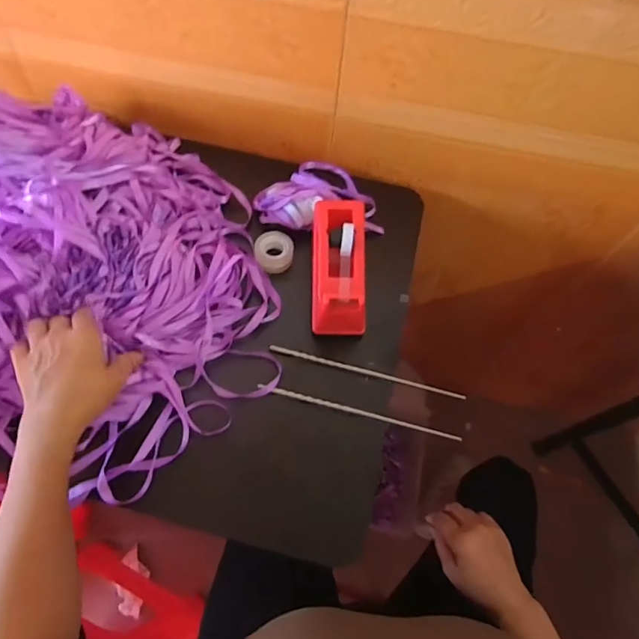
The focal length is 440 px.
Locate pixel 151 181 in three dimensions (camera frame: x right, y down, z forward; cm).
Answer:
(-20.5, -16.6, 53.0)

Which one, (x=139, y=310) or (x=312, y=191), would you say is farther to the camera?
(x=312, y=191)

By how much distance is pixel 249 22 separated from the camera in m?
0.516

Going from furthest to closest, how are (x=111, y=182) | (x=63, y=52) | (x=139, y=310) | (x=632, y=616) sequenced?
(x=632, y=616) → (x=63, y=52) → (x=111, y=182) → (x=139, y=310)

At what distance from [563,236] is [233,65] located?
534mm

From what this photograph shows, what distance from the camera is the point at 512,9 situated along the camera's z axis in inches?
18.14

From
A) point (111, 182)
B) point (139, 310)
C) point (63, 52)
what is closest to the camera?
point (139, 310)

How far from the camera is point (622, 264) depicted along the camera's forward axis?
28.00 inches

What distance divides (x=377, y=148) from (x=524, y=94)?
0.189m

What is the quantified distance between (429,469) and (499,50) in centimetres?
89.5

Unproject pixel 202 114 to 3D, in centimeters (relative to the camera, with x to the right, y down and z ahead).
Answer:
(-17.2, -29.7, 64.4)

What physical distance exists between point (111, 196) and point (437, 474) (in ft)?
3.210

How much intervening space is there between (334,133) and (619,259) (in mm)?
484

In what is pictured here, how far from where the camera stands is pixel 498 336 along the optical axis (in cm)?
131.4

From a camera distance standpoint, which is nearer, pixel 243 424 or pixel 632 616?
pixel 243 424

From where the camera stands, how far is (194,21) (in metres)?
0.534

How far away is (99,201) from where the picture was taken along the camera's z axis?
19.39 inches

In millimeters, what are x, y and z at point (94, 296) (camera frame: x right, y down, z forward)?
(-247, -24, 468)

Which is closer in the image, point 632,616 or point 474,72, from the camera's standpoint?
point 474,72

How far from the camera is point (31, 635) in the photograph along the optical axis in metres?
0.319

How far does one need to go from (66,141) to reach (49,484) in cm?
38.9

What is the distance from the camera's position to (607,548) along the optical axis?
1.235m

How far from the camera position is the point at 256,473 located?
17.92 inches
